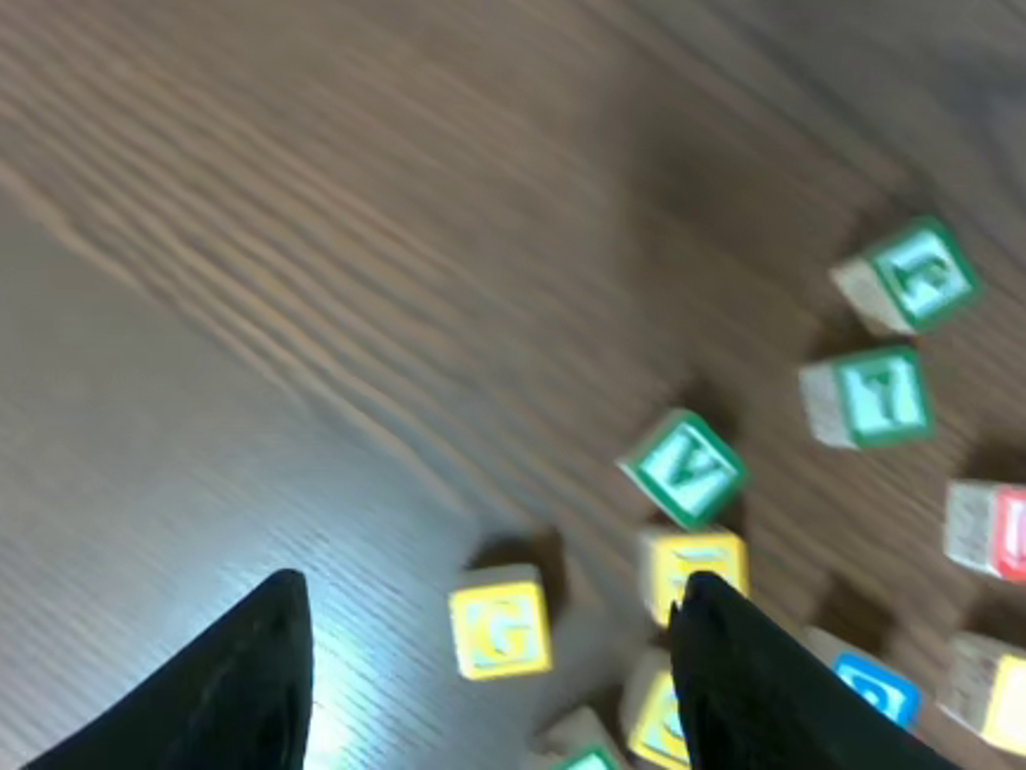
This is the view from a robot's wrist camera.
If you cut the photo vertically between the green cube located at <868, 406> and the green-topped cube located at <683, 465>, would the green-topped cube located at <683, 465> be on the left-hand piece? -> Yes.
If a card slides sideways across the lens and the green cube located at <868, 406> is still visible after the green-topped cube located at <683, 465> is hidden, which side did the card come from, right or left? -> Left.
